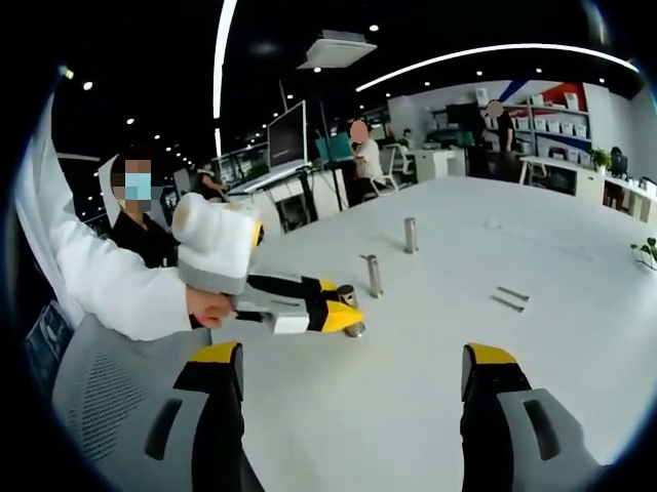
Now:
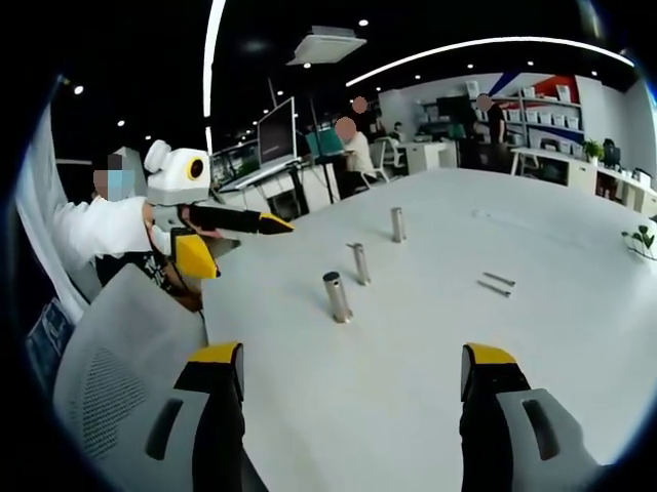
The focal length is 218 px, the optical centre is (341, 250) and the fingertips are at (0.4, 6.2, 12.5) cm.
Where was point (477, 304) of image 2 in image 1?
[490, 319]
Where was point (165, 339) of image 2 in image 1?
[168, 344]
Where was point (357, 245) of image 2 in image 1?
[371, 257]
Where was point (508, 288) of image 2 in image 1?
[522, 303]
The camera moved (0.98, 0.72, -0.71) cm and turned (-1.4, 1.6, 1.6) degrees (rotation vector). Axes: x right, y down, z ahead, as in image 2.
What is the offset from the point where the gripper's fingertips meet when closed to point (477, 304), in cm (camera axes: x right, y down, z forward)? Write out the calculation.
Match in image 1: (490, 319)
Lens distortion: too large to triangulate
Depth: about 22.5 cm
Right of the camera: about 16.7 cm
Down from the camera: about 6.6 cm
From the fingertips = (right, down, depth) - fingertips = (16.7, 6.6, 22.5) - (0.4, 6.2, 12.5) = (16.3, 0.4, 10.0) cm
If I closed now, would that point be between the fingertips? no
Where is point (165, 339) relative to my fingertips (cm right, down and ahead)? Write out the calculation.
Match in image 1: (168, 344)
Lens distortion: too large to triangulate
Depth: about 20.8 cm
Right of the camera: about -24.3 cm
Down from the camera: about 12.3 cm
From the fingertips = (right, down, depth) - fingertips = (-24.3, 12.3, 20.8) - (0.4, 6.2, 12.5) = (-24.7, 6.1, 8.3) cm
If I closed now, would that point be between the fingertips? no
